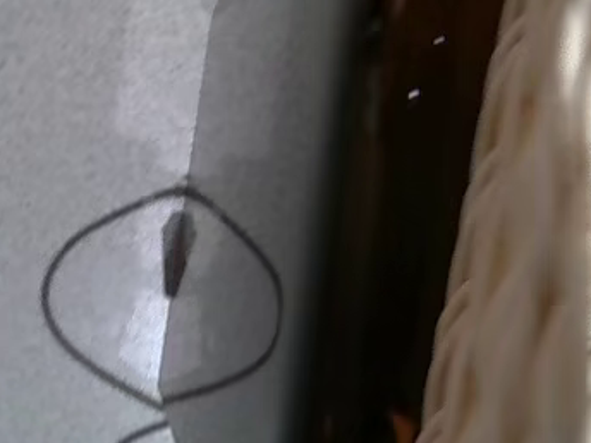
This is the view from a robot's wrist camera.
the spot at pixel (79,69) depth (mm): 479
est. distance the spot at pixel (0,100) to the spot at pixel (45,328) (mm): 172
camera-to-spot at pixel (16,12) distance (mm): 478
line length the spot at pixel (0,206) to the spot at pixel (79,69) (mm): 117
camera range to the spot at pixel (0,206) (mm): 469
